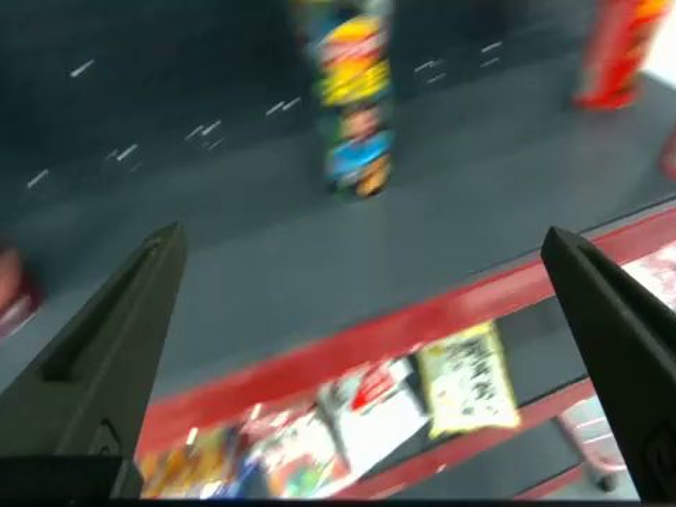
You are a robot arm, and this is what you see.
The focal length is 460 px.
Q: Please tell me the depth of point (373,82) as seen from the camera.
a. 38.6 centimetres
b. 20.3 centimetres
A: a. 38.6 centimetres
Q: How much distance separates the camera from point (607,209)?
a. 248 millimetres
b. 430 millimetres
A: b. 430 millimetres
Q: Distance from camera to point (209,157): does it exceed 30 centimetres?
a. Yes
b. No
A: a. Yes
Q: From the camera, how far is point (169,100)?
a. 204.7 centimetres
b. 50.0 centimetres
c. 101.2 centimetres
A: b. 50.0 centimetres
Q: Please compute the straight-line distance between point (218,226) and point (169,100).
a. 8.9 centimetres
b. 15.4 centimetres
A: b. 15.4 centimetres
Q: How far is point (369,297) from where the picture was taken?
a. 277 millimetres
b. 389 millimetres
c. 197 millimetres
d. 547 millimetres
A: b. 389 millimetres
